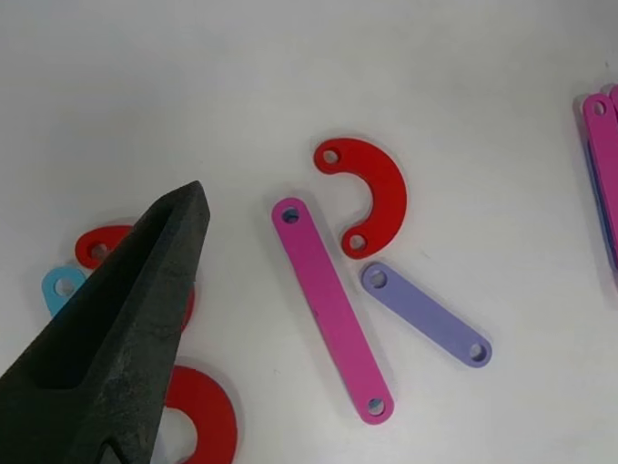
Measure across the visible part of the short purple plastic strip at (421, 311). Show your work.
Real size: about 8.9 cm
Opposite edges: (364, 269), (488, 361)
Size in pixels = sqrt((488 - 364)^2 + (361 - 269)^2) = 154 px
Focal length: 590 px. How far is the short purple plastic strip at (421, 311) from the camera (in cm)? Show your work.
Distance = focal length * real size / size in pixels = 590 * 8.9 / 154 = 34.1 cm
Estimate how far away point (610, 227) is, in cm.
35.6
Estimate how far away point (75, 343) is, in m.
0.084
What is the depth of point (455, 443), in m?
0.332
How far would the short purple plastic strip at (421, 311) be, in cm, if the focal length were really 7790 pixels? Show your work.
Distance = focal length * real size / size in pixels = 7790 * 8.9 / 154 = 450.2 cm
